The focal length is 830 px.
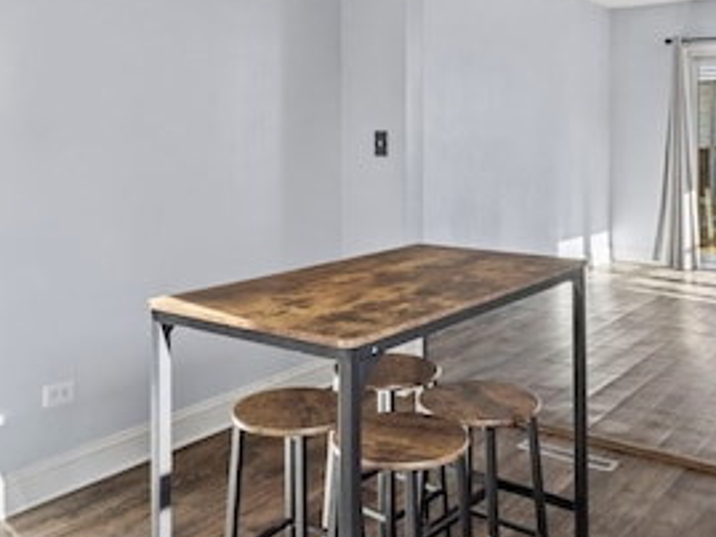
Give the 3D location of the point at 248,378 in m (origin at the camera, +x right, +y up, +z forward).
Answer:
(-0.51, -0.51, 4.06)

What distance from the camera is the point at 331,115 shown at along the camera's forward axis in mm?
4288

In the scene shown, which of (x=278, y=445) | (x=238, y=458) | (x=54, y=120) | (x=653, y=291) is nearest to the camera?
(x=238, y=458)

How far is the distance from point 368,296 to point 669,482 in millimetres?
1825

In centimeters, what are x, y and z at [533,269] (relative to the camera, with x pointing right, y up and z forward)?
(53, 0, 248)

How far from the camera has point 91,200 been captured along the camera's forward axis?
3264 millimetres

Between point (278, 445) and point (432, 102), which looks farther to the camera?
point (432, 102)

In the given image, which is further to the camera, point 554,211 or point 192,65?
point 554,211

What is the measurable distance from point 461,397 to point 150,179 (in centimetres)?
176

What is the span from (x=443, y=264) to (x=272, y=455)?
1420mm

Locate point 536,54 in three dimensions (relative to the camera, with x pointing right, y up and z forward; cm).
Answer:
(150, 181, 677)

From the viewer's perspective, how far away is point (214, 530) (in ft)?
9.73

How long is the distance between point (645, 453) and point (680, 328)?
226cm

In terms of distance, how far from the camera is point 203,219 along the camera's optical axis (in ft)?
12.2

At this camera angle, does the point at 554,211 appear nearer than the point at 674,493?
No

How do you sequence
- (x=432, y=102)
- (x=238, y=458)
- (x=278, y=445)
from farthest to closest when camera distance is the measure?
(x=432, y=102) → (x=278, y=445) → (x=238, y=458)

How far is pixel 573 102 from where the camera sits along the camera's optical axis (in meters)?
7.47

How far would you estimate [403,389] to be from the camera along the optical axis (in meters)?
2.53

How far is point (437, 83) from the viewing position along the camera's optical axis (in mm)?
5678

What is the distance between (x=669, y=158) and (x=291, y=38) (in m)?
5.01

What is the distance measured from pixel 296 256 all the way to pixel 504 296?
83.1 inches

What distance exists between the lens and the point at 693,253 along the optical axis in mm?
7778

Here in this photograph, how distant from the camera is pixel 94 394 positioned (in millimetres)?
3374
